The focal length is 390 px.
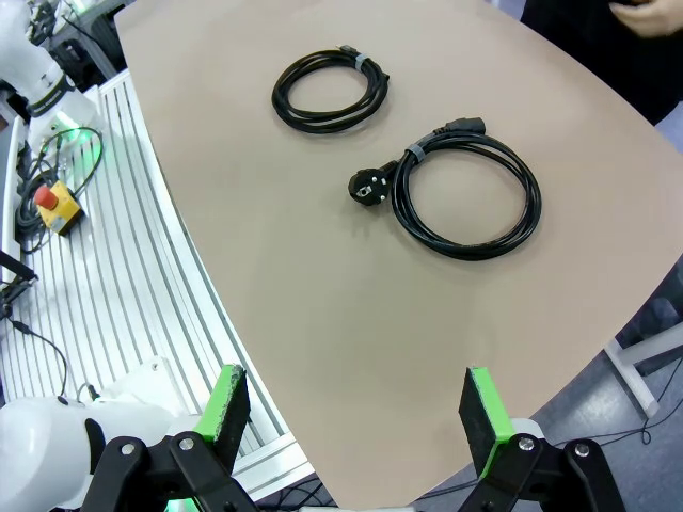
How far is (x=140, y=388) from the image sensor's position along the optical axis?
0.481m

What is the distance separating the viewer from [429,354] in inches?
12.86

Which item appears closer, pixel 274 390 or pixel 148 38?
pixel 274 390

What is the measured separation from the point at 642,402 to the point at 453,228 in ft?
3.846

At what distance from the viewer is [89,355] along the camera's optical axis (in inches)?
20.77

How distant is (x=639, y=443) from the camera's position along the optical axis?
926mm

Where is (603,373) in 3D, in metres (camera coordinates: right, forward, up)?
(0.864, 1.045, -0.363)

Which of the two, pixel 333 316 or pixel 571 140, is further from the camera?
pixel 571 140

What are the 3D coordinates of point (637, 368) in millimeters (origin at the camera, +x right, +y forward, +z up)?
(997, 1006, -352)

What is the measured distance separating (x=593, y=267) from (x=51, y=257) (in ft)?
2.934

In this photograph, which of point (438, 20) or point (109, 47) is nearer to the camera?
point (438, 20)

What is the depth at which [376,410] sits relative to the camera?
1.029 feet

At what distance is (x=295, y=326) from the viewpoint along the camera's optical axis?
0.352 metres

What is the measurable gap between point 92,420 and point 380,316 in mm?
309

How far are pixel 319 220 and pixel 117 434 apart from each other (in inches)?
12.63

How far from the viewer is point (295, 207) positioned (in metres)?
0.405

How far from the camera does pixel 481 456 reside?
104 millimetres

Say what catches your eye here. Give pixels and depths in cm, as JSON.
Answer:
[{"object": "banded coil", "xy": [281, 94], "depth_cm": 46.3}, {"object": "plug coil", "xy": [406, 203], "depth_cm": 37.6}]
